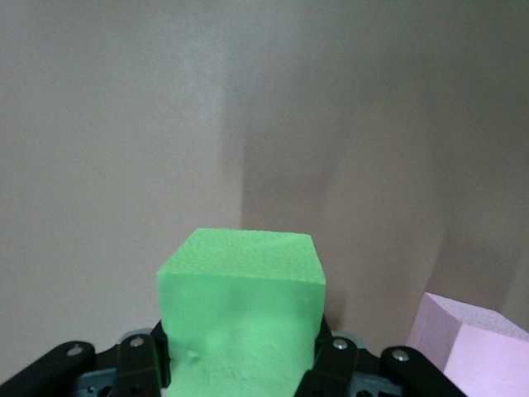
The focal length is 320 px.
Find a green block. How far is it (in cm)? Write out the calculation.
Position in the image: (241, 293)
Opposite edges: (160, 313), (322, 313)
Apparent size = 322 - 160 = 162 px
True size ≈ 5.9 cm
Depth = focal length × true size / apparent size = 320 × 5.9 / 162 = 11.7 cm
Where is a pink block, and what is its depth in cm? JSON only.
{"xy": [469, 341], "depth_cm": 20.1}
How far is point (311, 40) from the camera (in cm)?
23.4
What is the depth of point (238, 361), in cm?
11.8
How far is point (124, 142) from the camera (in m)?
0.240
